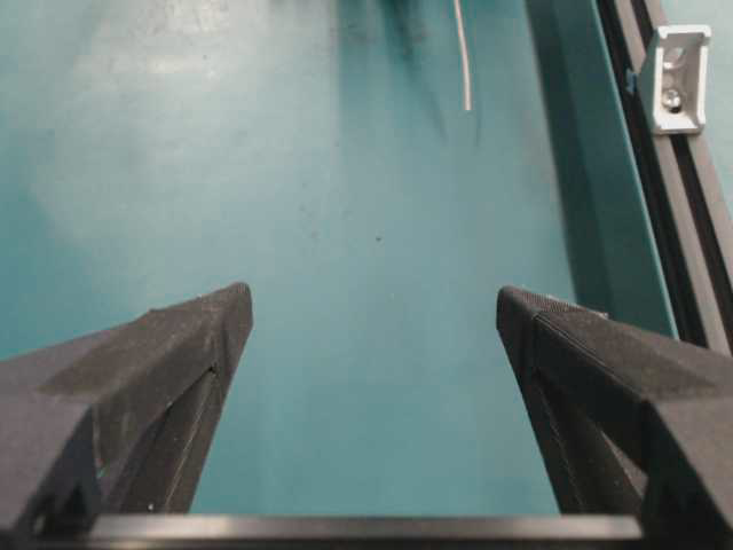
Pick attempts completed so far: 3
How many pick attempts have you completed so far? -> 3 pick attempts.
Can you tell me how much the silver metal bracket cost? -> No, I can't tell its price from the picture.
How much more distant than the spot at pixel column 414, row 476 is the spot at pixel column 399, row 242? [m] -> 0.048
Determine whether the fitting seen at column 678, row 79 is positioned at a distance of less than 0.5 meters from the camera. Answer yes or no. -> yes
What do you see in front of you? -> I see my two dark gripper fingers open over a mostly bare teal surface, with a thin pale strand at the top and a metal rail with a silver bracket on the right.
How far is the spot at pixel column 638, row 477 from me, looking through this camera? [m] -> 0.128
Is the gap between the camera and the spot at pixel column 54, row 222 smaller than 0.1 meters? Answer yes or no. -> no
